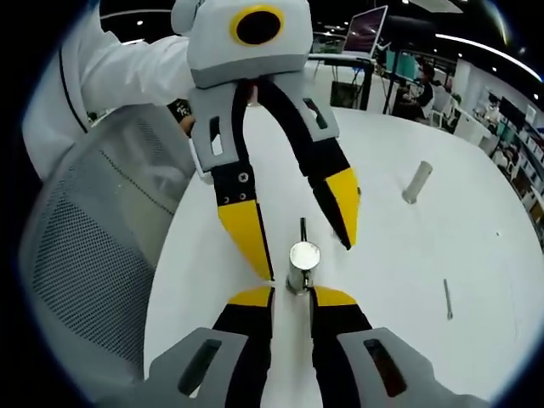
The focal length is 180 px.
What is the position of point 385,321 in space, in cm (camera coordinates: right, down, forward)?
(9.6, 10.7, 12.5)

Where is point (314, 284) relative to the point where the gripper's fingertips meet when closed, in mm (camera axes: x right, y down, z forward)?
(25, 9, 32)

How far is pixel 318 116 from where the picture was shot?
107 mm

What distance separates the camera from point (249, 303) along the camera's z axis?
0.09 meters

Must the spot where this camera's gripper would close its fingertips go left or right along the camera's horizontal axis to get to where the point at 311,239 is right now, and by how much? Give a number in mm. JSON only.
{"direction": "right", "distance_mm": 26}

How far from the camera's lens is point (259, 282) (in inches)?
6.28

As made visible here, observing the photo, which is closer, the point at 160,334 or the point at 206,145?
the point at 206,145

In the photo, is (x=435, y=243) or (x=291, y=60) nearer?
(x=291, y=60)

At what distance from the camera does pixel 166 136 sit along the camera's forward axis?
9.53 inches

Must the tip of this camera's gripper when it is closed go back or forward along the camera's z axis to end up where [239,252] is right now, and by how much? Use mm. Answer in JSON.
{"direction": "forward", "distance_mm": 55}

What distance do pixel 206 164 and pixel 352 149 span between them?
0.29 meters

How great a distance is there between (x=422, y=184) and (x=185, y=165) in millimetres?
377

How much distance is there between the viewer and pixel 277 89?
0.10m

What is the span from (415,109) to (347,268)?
2.44m

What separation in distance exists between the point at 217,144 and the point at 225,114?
0.876ft

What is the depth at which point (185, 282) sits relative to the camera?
0.16m

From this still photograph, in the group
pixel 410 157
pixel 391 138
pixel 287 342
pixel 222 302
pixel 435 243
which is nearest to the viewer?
pixel 287 342

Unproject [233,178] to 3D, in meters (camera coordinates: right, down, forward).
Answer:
(-0.027, -0.016, 0.093)

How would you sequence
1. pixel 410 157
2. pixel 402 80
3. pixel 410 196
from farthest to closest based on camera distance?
pixel 402 80
pixel 410 157
pixel 410 196

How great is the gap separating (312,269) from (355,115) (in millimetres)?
489

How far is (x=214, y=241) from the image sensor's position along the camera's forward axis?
0.620ft

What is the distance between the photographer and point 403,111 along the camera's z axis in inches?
64.70

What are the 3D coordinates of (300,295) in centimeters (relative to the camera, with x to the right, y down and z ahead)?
(1.6, 7.9, 15.1)

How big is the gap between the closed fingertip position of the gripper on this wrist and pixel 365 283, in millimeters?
83

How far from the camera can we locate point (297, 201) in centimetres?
22.5

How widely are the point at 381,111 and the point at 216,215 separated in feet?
6.93

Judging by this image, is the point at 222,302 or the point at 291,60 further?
the point at 222,302
